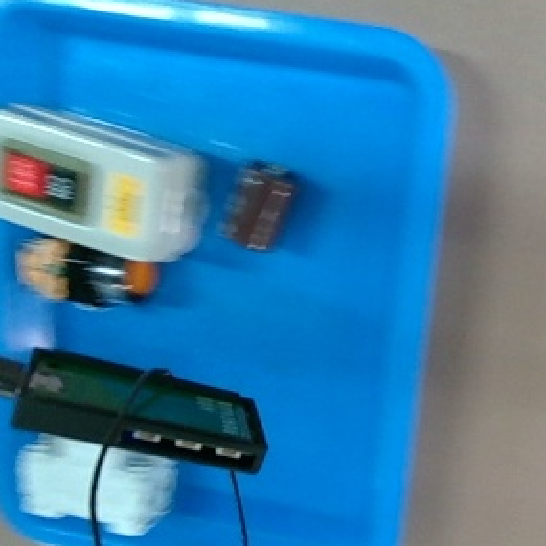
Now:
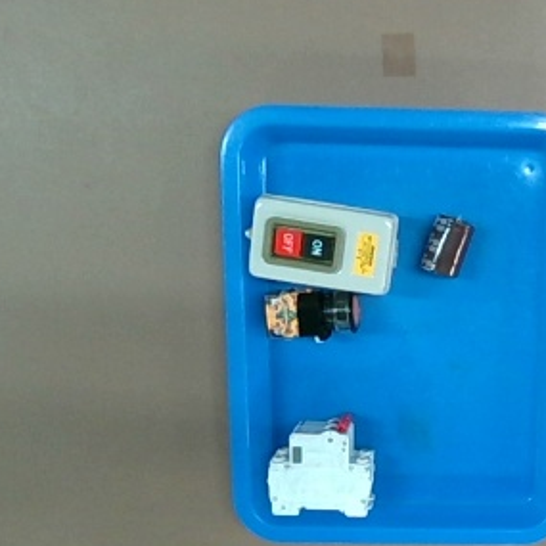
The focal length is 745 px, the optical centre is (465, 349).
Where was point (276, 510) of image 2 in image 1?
[32, 508]
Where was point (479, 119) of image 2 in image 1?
[303, 27]
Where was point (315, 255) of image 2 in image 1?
[55, 197]
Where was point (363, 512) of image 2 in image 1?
[137, 531]
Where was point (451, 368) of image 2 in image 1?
[268, 368]
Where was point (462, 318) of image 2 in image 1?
[286, 306]
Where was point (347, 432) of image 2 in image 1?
hidden
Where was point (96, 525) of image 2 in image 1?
out of view
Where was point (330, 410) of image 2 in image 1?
hidden
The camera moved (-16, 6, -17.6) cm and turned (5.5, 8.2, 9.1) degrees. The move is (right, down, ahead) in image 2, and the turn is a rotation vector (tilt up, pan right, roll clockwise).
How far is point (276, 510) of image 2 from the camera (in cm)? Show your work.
In image 1: (32, 508)
Lens distortion: too large to triangulate
Depth: about 57.1 cm
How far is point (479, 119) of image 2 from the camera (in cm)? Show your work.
In image 1: (303, 27)
Lens distortion: small
Without the rotation = (303, 27) rotated by (-5.5, -8.2, -9.1) degrees = (150, 134)
Disparity in x = 150 - 479 = -329 px
Pixels from centre = 150 - 465 = -315 px
Depth = (focal length * move right - pixels from centre * move ahead) / disparity = (745 * (-16) - (-315) * (-17.6)) / (-329) = (-11920 - 5544) / (-329) = -17464 / (-329) = 53.1 cm
